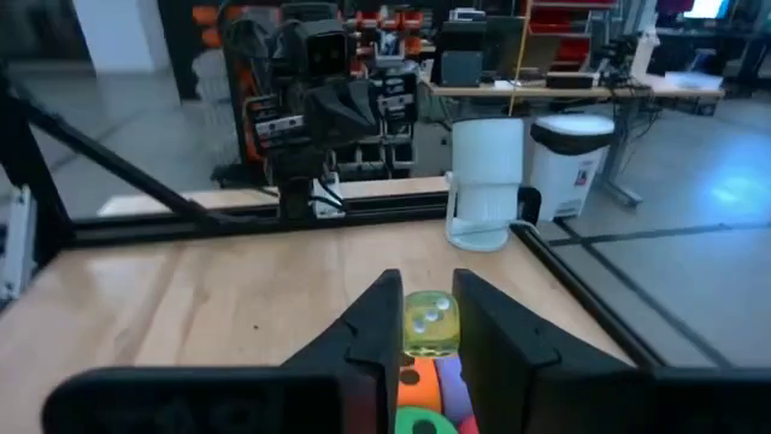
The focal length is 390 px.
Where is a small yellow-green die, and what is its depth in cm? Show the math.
Pixel: (430, 324)
Opposite edges: (431, 291), (431, 357)
Apparent size = 357 − 291 = 66 px
Real size ≈ 1.7 cm
Depth = focal length × real size ÷ apparent size = 390 × 1.7 ÷ 66 = 10.0 cm
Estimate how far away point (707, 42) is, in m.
4.344
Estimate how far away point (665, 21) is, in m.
4.227
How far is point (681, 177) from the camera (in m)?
2.876
